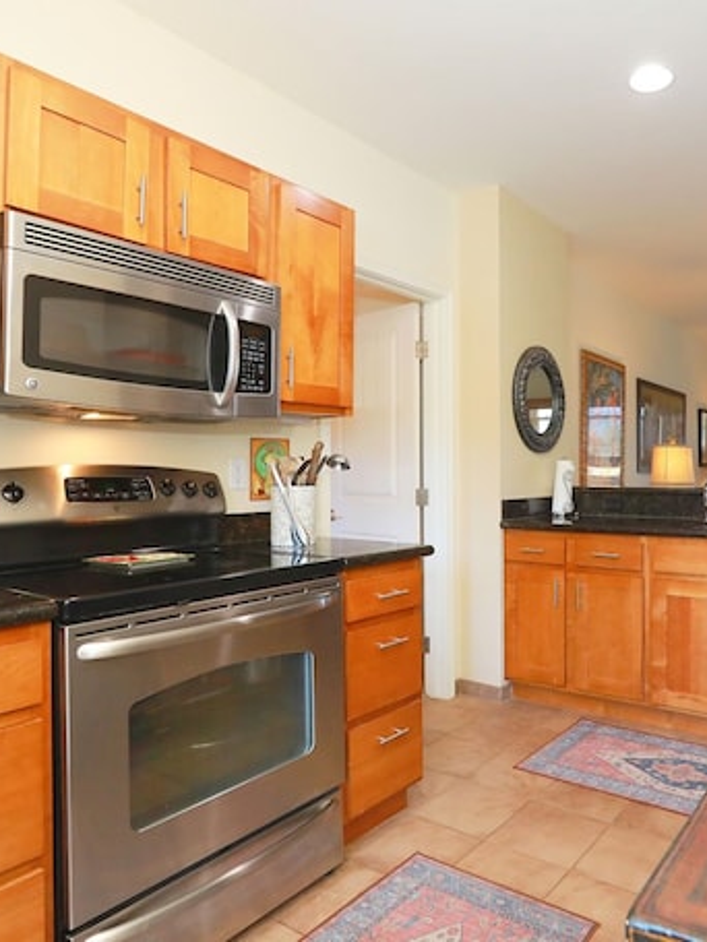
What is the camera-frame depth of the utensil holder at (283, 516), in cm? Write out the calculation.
Edges: (294, 486), (294, 550)
Actual size across the line of sight ≈ 21.0 cm
Apparent size = 550 - 486 = 64 px
Focal length ≈ 720 px
Depth = focal length * actual size / apparent size = 720 * 21.0 / 64 = 236.2 cm
